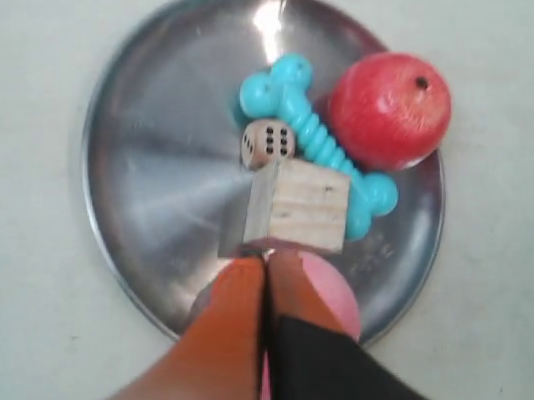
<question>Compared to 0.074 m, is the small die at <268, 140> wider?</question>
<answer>No.</answer>
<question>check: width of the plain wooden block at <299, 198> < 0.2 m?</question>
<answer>Yes.</answer>
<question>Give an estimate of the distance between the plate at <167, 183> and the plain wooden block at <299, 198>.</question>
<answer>I get 0.087 m.</answer>
